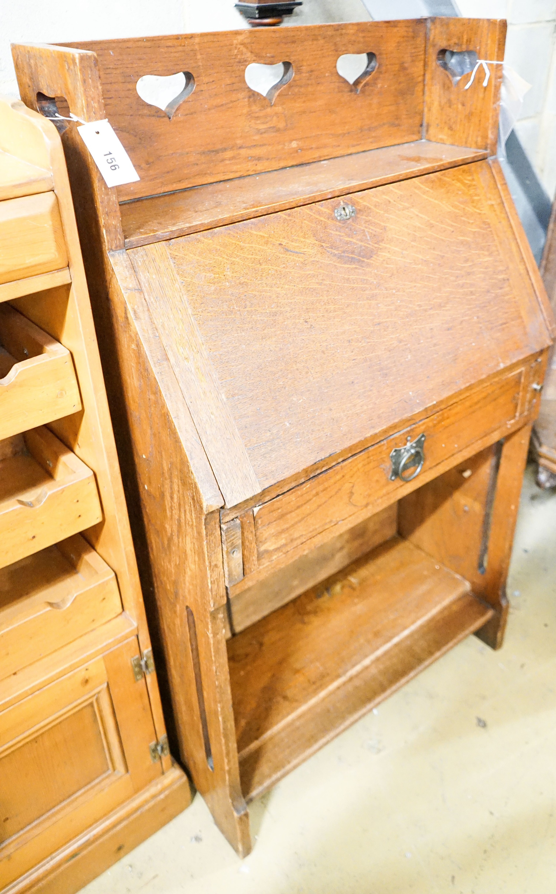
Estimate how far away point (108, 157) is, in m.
0.879
